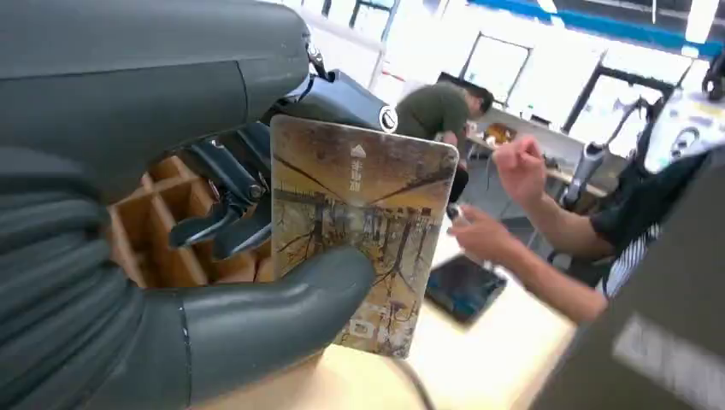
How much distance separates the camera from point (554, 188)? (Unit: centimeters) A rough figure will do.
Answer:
203 cm.
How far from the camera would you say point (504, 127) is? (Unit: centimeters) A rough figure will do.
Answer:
238 cm.
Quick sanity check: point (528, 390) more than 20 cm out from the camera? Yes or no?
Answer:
Yes.
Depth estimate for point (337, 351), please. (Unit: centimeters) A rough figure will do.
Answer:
29 cm.
